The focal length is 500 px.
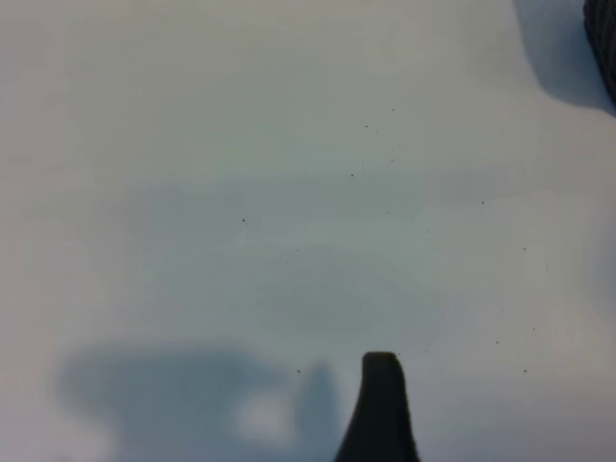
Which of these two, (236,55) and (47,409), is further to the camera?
(236,55)

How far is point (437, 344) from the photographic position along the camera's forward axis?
34.7 cm

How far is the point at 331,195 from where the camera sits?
390mm

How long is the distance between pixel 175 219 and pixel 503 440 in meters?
0.27

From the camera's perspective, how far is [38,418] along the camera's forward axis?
319 mm

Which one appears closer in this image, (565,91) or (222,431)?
(222,431)

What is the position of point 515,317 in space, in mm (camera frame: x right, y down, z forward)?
(144, 71, 358)

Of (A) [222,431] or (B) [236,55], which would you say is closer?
(A) [222,431]

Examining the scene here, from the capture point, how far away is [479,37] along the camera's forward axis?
46.2 centimetres

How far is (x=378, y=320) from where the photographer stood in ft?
1.16

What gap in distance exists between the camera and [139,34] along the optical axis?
445mm

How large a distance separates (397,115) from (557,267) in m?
0.17

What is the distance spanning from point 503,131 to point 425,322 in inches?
7.12

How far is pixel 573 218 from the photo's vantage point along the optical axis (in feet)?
1.28

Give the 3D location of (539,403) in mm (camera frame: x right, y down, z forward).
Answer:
(151, 125, 336)

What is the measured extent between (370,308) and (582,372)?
0.15 meters

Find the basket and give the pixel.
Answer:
(606, 38)

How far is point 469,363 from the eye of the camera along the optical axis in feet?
1.13
